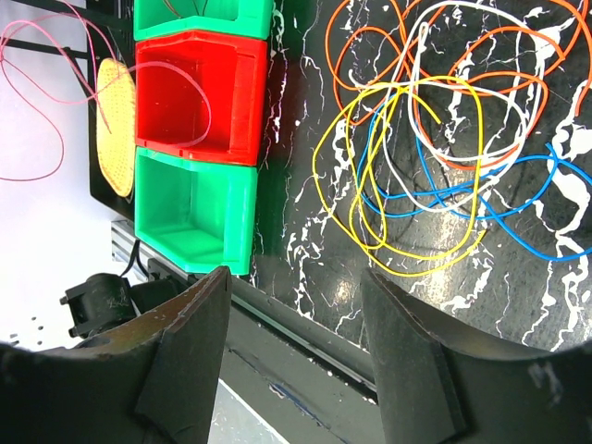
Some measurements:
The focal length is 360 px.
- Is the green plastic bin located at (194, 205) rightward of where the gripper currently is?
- No
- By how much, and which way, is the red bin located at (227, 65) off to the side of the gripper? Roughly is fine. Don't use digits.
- Left eight centimetres
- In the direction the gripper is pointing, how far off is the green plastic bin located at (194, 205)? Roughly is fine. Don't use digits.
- Twenty-seven centimetres
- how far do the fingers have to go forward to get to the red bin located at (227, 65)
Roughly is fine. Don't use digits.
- Thirty-three centimetres
